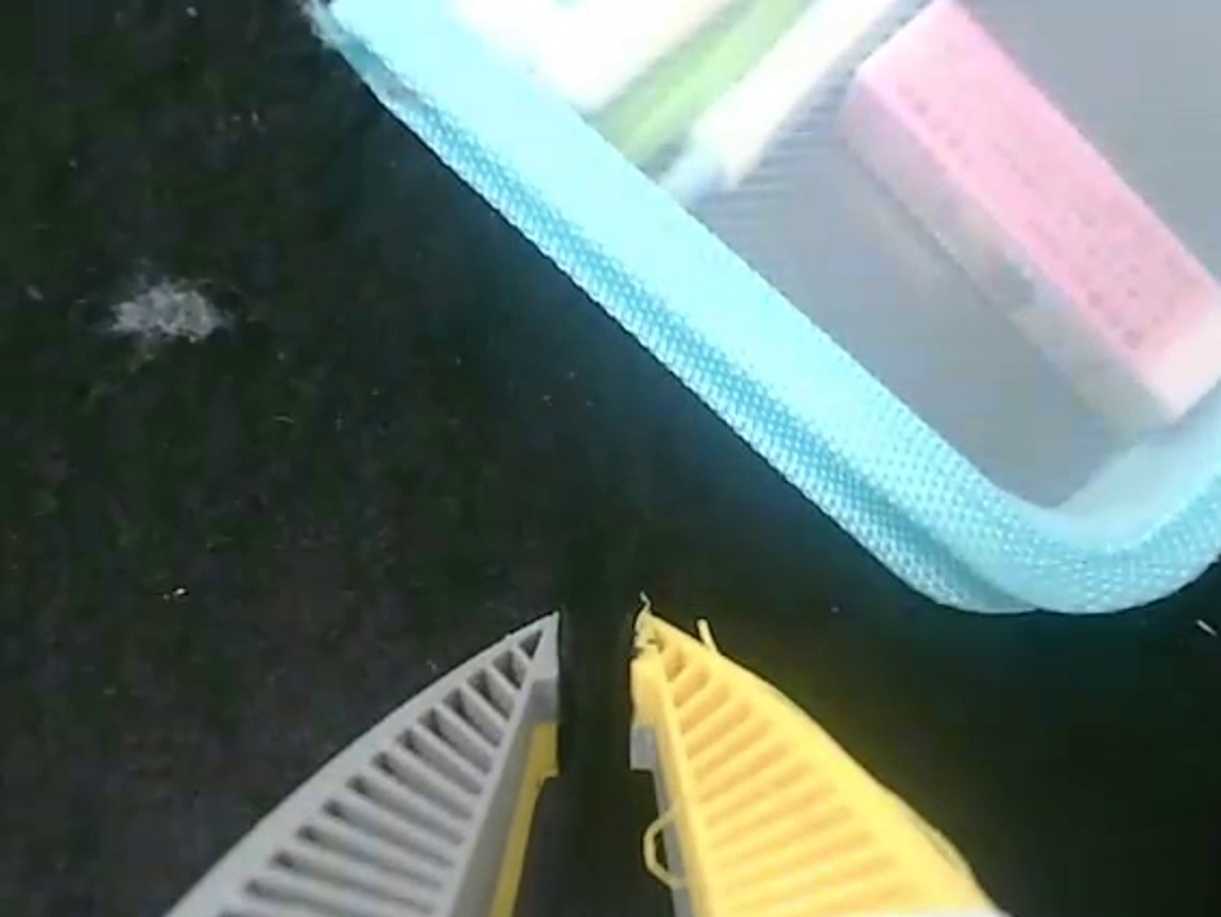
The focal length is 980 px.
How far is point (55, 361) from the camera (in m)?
0.149
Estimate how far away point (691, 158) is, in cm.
14.6
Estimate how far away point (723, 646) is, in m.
0.143
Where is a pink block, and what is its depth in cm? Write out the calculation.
Location: (1047, 236)
Edge pixels: (879, 51), (1204, 394)
Span in the image = √((1204 - 879)² + (394 - 51)²) = 473 px
Physical span ≈ 6.5 cm
Depth = focal length · physical span / span in the image = 980 · 6.5 / 473 = 13.5 cm
